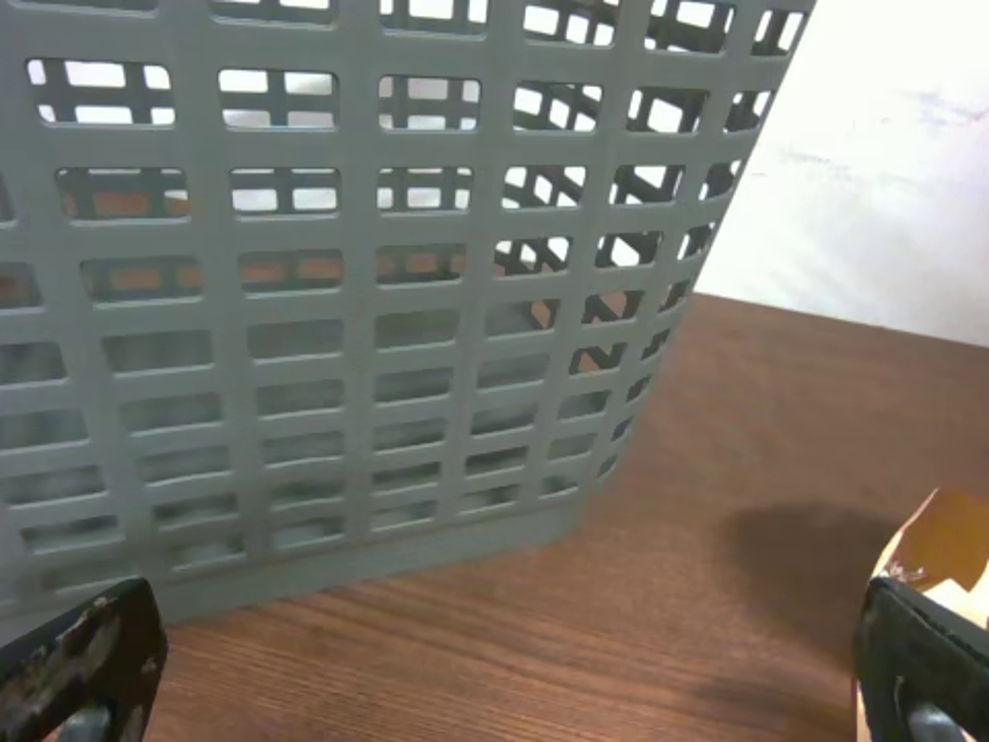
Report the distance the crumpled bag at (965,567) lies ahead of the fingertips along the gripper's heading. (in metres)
0.169 m
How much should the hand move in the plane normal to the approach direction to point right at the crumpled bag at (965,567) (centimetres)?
Right by 20.6 cm and down by 13.9 cm
